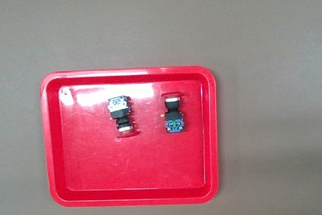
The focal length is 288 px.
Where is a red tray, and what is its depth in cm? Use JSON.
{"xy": [95, 170], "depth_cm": 58.6}
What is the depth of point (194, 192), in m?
0.576
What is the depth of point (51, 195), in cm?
56.5
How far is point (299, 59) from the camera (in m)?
0.557
